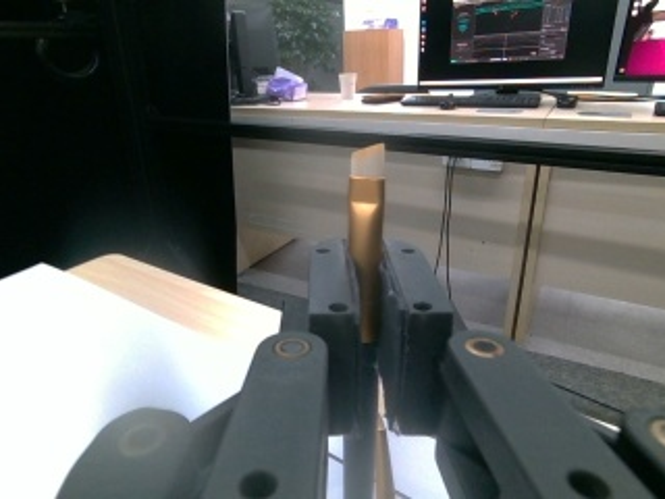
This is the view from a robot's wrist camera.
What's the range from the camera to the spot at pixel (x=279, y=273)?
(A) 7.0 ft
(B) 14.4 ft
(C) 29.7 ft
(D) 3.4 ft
(A)

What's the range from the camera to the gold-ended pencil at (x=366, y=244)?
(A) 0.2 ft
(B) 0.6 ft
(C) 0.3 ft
(C)

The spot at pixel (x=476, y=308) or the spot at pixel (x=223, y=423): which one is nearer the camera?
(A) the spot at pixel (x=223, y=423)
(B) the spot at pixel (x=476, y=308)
(A)

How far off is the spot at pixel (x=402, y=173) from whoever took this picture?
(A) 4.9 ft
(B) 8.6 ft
(A)

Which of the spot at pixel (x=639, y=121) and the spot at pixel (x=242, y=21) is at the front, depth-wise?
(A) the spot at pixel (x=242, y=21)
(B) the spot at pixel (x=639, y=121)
(B)

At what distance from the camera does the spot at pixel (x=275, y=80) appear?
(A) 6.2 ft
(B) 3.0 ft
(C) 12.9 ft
(A)

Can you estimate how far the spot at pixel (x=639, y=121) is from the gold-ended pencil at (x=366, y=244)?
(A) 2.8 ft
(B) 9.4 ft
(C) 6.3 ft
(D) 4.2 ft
(D)

